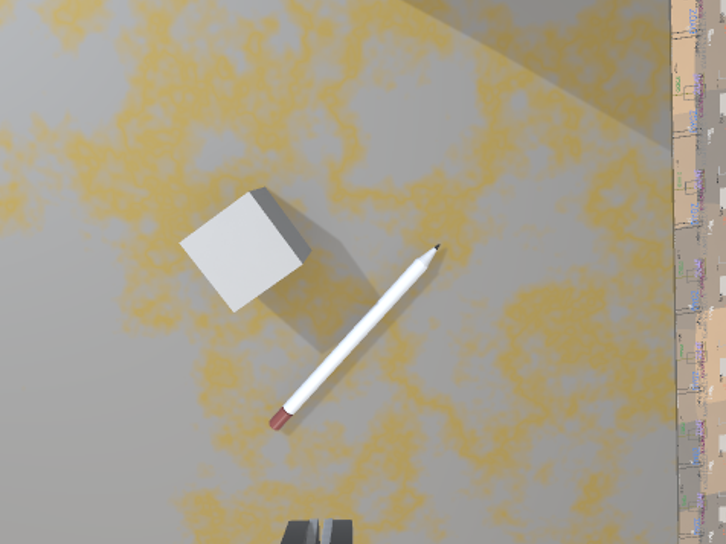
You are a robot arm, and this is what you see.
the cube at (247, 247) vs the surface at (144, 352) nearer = cube at (247, 247)
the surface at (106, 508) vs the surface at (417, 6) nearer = surface at (417, 6)
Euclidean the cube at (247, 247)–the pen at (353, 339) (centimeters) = 7.6
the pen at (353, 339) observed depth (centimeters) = 30.7
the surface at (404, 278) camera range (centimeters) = 30.0
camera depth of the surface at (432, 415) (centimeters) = 32.2
